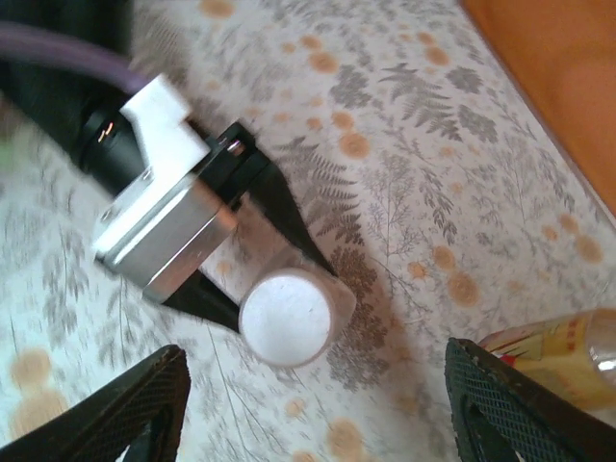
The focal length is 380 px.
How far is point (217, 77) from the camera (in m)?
0.475
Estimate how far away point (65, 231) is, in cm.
35.1
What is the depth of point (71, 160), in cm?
19.5
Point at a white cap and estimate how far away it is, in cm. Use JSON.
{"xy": [287, 308], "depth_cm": 14.7}
